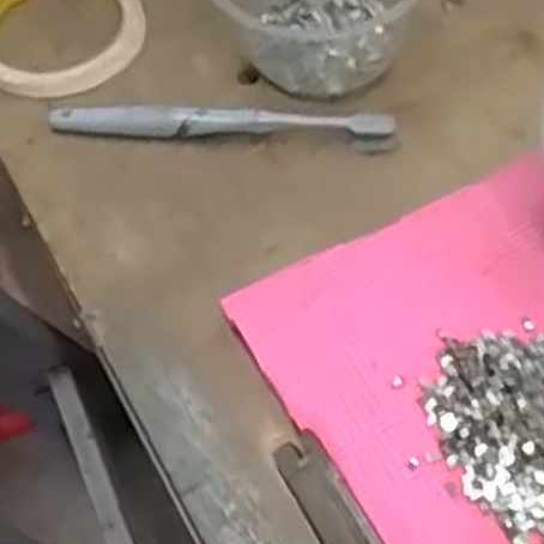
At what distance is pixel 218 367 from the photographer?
17.19 inches

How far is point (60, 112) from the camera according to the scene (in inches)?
20.56

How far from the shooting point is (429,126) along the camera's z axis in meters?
0.511

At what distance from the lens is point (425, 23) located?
543mm

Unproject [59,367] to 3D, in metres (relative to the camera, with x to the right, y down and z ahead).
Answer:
(-0.234, 0.108, 1.068)

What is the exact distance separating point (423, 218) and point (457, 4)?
167 millimetres

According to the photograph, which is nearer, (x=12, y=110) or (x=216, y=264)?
(x=216, y=264)

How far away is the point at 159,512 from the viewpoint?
1.063 meters

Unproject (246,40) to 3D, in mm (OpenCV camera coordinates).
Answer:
(-12, -122, 532)

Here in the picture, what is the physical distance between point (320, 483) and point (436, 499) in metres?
0.049

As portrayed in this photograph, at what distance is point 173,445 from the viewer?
1.369 feet

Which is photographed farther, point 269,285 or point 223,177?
point 223,177

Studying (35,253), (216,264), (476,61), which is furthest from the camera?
(35,253)

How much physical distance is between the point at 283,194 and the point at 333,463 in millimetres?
161

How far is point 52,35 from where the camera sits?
0.561 metres

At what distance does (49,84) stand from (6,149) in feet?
0.138

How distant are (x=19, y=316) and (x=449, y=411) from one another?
676 mm

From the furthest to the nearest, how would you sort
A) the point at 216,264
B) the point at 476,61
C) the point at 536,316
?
the point at 476,61 → the point at 216,264 → the point at 536,316

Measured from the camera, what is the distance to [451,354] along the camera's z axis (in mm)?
412

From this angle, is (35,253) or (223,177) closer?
(223,177)

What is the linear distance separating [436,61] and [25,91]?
0.735 feet

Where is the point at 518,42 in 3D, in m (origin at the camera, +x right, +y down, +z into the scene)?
(0.138, -0.127, 0.538)

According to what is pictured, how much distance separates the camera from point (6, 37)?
1.852 feet
